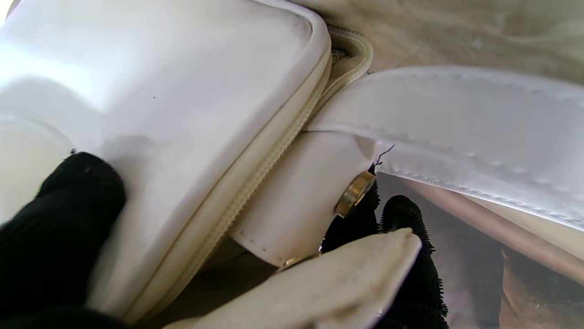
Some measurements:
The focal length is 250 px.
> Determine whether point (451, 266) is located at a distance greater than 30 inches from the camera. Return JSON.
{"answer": false}
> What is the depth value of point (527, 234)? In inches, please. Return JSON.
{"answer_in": 13.9}
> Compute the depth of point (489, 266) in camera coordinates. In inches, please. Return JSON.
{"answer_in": 14.2}
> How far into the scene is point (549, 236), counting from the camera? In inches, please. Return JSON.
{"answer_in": 12.1}
